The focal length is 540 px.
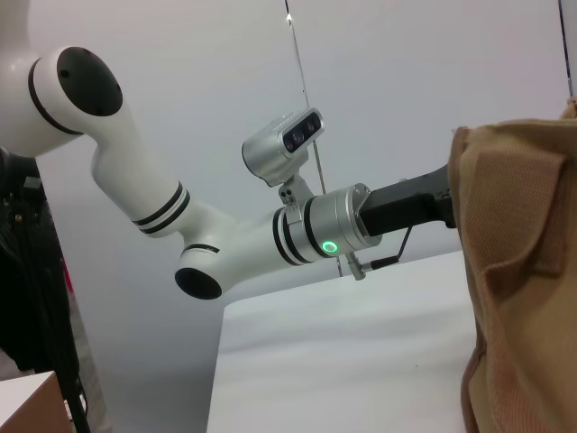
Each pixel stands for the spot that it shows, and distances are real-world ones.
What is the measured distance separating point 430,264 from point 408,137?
201mm

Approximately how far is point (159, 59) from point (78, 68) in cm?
38.4

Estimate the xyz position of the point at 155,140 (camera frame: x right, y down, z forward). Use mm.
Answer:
(-211, -117, 830)

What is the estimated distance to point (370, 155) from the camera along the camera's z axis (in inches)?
33.83

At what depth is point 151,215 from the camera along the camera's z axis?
0.533m

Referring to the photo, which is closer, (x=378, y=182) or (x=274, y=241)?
(x=274, y=241)

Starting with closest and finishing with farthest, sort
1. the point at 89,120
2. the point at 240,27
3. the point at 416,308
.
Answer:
the point at 89,120 < the point at 416,308 < the point at 240,27

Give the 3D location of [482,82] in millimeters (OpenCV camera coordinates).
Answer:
(291, -209, 850)

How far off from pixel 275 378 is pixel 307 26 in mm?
514

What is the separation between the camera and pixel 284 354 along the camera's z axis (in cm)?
65.3

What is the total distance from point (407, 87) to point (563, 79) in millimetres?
243

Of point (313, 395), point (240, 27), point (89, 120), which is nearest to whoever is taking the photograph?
point (89, 120)

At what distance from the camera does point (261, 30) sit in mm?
817

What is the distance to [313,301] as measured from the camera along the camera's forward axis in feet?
2.601

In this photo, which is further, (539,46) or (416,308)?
(539,46)

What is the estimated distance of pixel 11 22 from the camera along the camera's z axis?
1.430 feet

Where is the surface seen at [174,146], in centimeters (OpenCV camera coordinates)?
(-18.3, -10.9, 83.4)

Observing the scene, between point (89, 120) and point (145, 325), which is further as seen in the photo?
point (145, 325)

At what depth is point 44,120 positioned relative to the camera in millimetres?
444

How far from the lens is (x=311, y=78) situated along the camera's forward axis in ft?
2.741

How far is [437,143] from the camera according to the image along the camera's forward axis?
33.84 inches

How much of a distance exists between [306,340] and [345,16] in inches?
18.93

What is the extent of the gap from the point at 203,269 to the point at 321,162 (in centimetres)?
34.5
